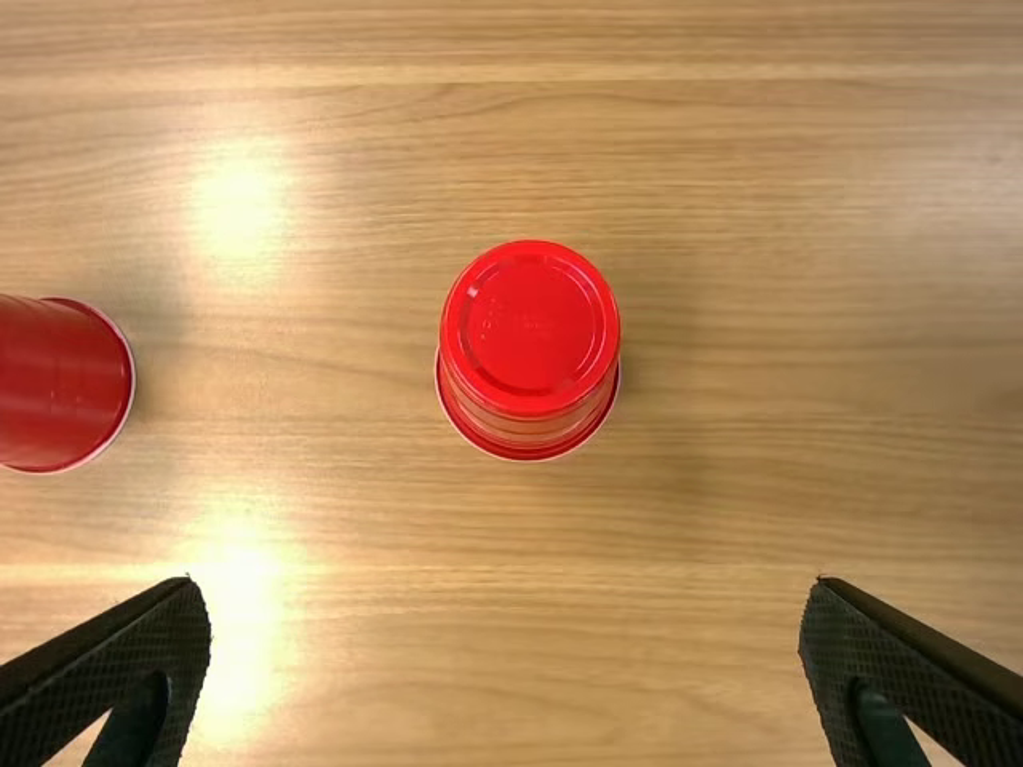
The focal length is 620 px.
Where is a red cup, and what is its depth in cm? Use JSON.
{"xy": [531, 326], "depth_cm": 21.6}
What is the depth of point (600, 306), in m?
0.215
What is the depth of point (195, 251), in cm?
34.0
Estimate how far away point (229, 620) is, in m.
0.318
